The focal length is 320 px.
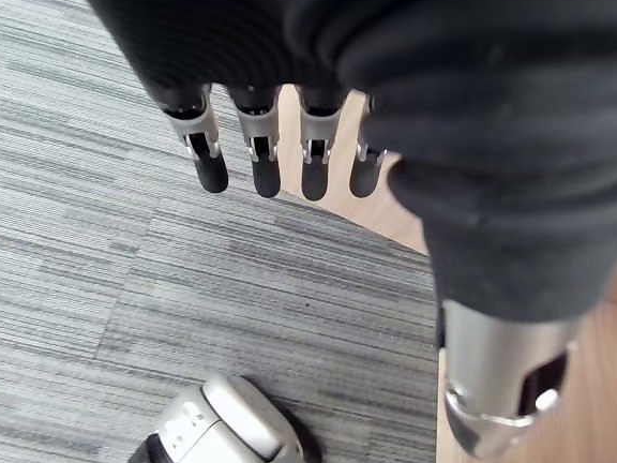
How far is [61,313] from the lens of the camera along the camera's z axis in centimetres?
52.0

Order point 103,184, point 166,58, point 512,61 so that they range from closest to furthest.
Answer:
point 512,61
point 166,58
point 103,184

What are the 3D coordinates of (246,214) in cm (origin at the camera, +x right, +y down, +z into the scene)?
(-12.2, -3.2, 64.8)

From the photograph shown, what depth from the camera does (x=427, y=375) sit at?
0.587 meters

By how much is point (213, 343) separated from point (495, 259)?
1.838 ft

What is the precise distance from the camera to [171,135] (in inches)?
27.11

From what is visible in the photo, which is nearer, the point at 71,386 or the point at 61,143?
the point at 71,386

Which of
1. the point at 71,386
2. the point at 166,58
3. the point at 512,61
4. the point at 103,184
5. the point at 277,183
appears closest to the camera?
the point at 512,61

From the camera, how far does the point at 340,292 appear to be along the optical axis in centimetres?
61.9

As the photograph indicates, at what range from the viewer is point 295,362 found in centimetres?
55.3

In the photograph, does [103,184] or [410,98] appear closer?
[410,98]

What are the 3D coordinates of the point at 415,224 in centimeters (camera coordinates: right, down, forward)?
(18.3, -1.1, 56.1)

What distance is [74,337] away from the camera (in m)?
0.510

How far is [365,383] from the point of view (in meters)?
0.561

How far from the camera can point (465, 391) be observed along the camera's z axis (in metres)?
0.069

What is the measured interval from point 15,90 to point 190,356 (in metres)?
0.644

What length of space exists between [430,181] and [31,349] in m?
0.657

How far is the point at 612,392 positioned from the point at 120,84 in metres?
1.125

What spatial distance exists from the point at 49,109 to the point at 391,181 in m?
0.835

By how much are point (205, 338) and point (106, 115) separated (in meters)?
0.500

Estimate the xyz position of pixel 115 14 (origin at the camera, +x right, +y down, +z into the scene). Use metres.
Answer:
(-0.036, -0.040, 0.063)

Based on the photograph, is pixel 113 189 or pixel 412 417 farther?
pixel 113 189

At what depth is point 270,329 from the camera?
22.36 inches
